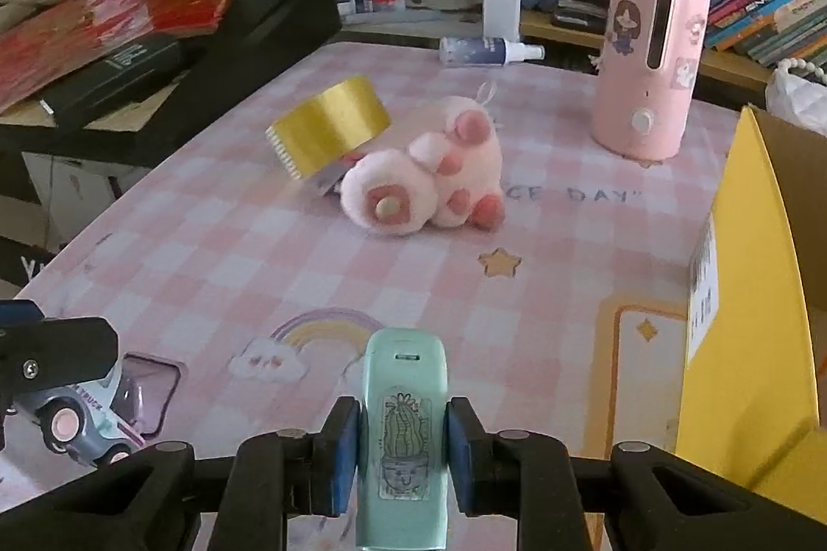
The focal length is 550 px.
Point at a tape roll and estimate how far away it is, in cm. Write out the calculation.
Location: (342, 118)
Edges: (278, 155), (377, 98)
Size in the image = sqrt((377 - 278)**2 + (155 - 98)**2) = 114 px
Physical size ~ 7.6 cm
Depth = focal length * physical size / size in the image = 550 * 7.6 / 114 = 36.7 cm
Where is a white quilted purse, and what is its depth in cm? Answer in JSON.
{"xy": [820, 108], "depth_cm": 43.6}
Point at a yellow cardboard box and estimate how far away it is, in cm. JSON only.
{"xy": [816, 247], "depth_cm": 26.9}
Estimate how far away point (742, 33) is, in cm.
53.8
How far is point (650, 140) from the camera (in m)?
0.411
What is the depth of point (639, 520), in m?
0.067
